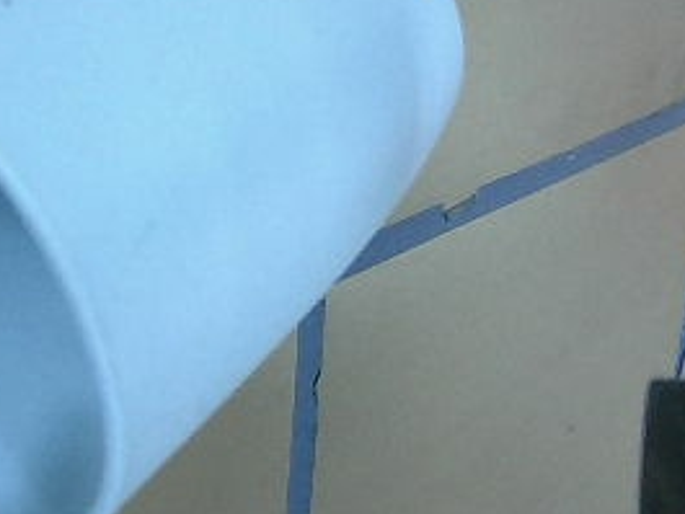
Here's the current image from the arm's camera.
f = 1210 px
The 3D distance between pixel (233, 432) and pixel (174, 383) comes to 15 cm.
The distance between the lens and pixel (233, 432) is 30 cm.
As for pixel (342, 138) and pixel (174, 383), the farther away is pixel (342, 138).
The camera sees pixel (432, 512) at a depth of 39 cm.
As far as I can tell, pixel (681, 321) is 51 cm from the camera.
